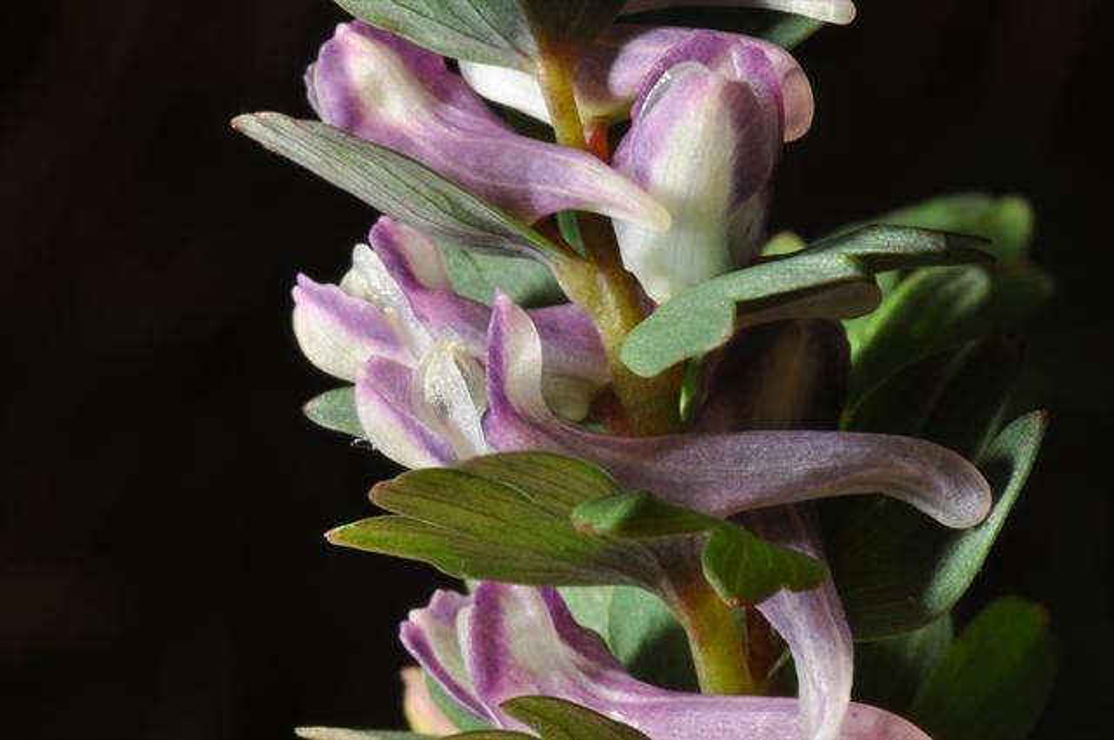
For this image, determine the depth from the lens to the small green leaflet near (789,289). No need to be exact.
approximately 4 in
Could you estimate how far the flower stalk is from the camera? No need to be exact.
approximately 4 in
